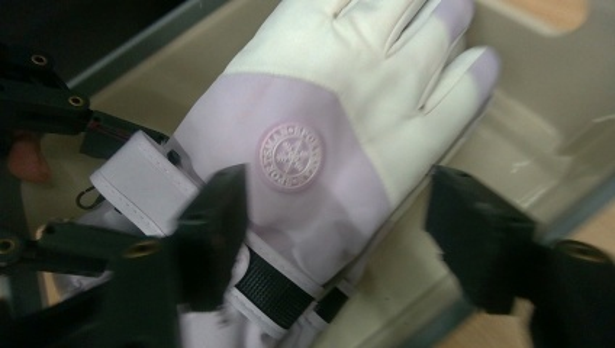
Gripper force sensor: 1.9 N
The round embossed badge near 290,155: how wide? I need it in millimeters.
Around 27mm
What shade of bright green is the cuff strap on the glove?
It isn't green; it's whitish with a black section.
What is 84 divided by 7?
84 divided by 7 is 12.
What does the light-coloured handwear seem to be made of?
It seems to be made of leather or a leather-like material.
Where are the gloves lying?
They are lying inside a pale beige plastic bin.
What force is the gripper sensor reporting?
The gripper sensor is reporting 1.9 N.
